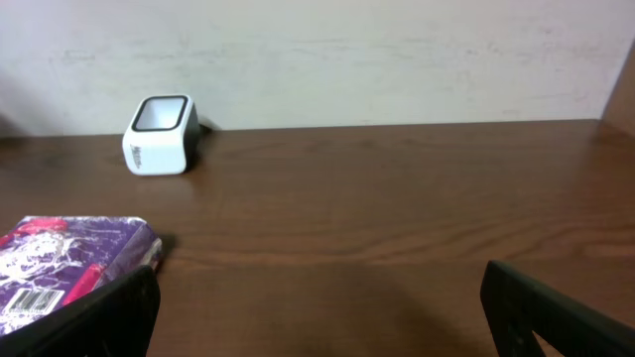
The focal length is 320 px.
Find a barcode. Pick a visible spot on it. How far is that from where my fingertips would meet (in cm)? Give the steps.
Where the fingertips would meet: pixel (313, 295), depth: about 9.5 cm
Barcode: pixel (32, 301), depth: about 22.3 cm
Forward = object depth - fingertip depth = 22.3 - 9.5 = 12.8 cm
Right of the fingertips: about -19.7 cm
Down from the fingertips: about 5.3 cm
Total distance = sqrt(forward^2 + right^2 + down^2) = sqrt(12.8^2 + (-19.7)^2 + 5.3^2) = 24.1 cm
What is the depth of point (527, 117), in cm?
61.1
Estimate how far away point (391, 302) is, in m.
0.28
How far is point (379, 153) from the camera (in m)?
0.52
